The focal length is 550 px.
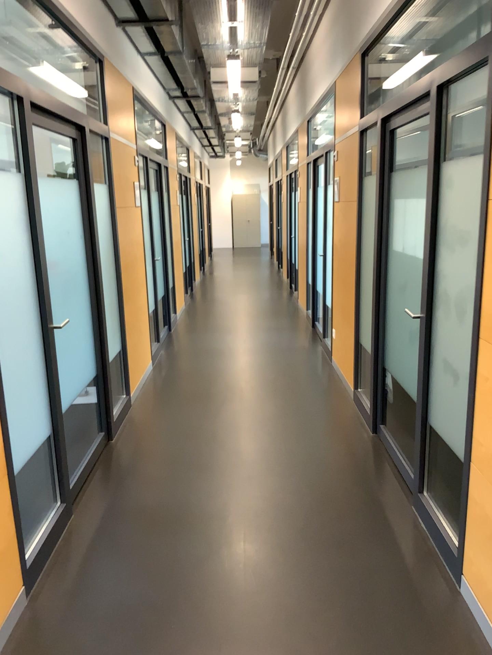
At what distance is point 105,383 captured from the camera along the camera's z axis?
3.71 m

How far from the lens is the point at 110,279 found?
3.88 meters

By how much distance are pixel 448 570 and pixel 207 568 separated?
3.40ft

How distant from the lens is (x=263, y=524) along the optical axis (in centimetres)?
274

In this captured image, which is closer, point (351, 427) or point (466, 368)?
point (466, 368)

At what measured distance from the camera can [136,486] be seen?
3.14m

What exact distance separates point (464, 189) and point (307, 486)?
1789 millimetres

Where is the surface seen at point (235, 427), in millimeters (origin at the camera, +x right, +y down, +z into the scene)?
(-66, 770, 3938)

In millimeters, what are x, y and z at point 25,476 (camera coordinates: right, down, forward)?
(-939, 667, 2346)

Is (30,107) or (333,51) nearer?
(30,107)

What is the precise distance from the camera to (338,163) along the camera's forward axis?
456 centimetres

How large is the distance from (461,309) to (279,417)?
2078 mm

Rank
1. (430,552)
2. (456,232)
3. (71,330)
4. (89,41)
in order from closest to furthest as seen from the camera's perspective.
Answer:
1. (456,232)
2. (430,552)
3. (71,330)
4. (89,41)

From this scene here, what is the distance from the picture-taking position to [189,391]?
469 centimetres

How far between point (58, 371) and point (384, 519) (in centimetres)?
180

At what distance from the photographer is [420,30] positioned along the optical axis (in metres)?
4.10

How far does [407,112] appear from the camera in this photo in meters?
2.82

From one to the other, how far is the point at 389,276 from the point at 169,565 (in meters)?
2.03

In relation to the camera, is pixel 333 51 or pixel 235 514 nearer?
pixel 235 514

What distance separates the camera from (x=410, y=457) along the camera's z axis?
9.85 feet

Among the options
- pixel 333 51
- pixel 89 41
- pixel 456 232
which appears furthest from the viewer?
pixel 333 51

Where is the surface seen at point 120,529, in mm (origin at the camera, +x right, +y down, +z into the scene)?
(-618, 1041, 2721)

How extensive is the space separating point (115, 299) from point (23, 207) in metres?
1.69
